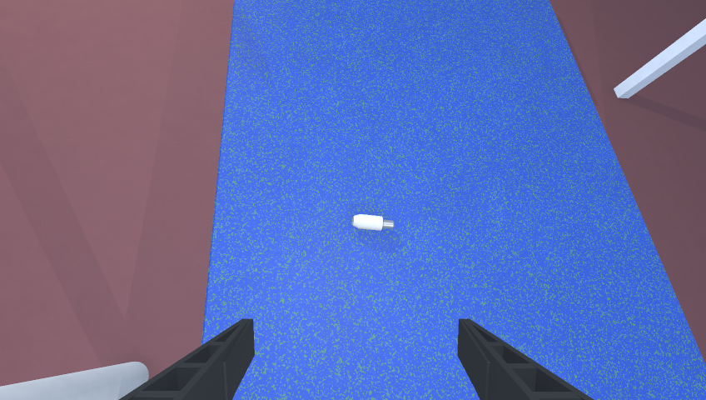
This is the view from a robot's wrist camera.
### i need the depth for the plug at pixel (371, 222)
Use metres.
approx. 0.342m

### How far from the camera would you say pixel (449, 61) is in metres?
approx. 0.476m

### How far does pixel (186, 170) lie from the point of view of this shot in metres?
approx. 1.137m

### Which sits in front relative to the camera, pixel (648, 355) or pixel (289, 377)?
pixel (289, 377)

